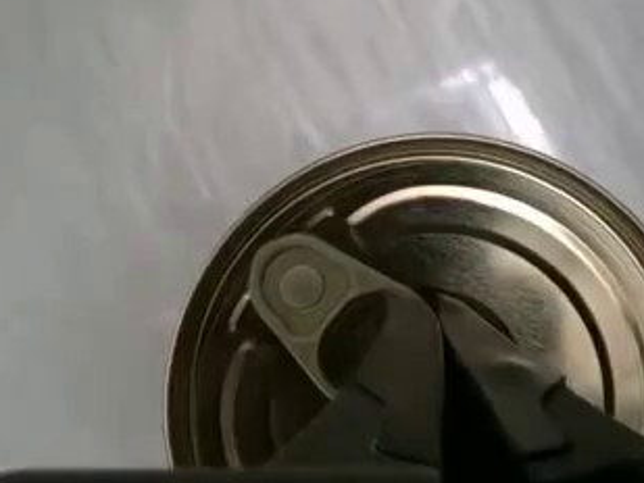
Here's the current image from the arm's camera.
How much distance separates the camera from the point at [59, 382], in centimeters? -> About 13.0 cm.
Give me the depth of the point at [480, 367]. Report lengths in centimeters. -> It's about 7.9 cm away.
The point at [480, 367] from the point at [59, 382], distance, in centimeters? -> About 8.6 cm, straight-line.
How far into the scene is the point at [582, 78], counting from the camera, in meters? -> Depth: 0.125 m.
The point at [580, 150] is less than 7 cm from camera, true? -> Nope
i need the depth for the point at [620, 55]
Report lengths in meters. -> Depth: 0.125 m.
